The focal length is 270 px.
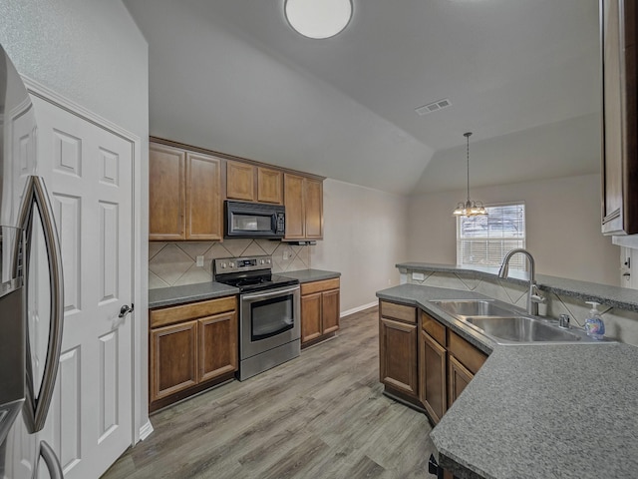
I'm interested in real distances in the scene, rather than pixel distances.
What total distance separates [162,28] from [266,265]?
261cm

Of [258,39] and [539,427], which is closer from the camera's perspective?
[539,427]

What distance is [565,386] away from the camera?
888 millimetres

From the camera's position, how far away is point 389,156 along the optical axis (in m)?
4.76

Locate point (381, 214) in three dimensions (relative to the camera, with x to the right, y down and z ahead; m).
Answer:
(1.38, -0.56, 5.97)

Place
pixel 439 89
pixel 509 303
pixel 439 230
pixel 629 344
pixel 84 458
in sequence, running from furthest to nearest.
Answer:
pixel 439 230, pixel 439 89, pixel 509 303, pixel 84 458, pixel 629 344

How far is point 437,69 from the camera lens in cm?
259

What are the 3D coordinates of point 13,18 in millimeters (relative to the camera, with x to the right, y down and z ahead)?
(-1284, -928, 1131)

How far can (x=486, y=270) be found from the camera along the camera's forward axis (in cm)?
232

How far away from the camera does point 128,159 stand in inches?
70.2

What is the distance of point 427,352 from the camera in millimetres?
2061

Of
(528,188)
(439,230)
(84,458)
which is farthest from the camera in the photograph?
(439,230)

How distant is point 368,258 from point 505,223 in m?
2.83

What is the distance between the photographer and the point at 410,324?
2.22 m

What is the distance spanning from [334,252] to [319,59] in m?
3.08

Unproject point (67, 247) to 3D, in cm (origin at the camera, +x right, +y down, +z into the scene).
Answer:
(-130, 4, 139)

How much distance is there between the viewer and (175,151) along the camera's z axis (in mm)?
2623

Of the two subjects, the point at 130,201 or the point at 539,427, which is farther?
the point at 130,201

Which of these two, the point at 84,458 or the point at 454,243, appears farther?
the point at 454,243

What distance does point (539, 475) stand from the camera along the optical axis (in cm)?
54

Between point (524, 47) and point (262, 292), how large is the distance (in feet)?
11.0

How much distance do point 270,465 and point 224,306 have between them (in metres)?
1.36

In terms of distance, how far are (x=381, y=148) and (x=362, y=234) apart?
1.74m
